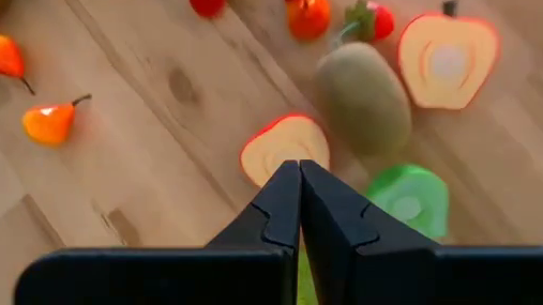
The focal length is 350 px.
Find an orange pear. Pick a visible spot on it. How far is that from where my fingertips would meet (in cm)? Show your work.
Where the fingertips would meet: pixel (303, 170), depth ≈ 10.9 cm
Orange pear: pixel (47, 121), depth ≈ 25.0 cm
Forward = object depth - fingertip depth = 25.0 - 10.9 = 14.1 cm
Right of the fingertips ≈ -17.3 cm
Down from the fingertips ≈ -1.2 cm
Straight-line distance = √(forward² + right² + down²) = √(14.1² + (-17.3)² + (-1.2)²) = 22.4 cm
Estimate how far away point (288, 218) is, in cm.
6.7
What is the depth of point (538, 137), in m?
0.22
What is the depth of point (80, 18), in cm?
27.3
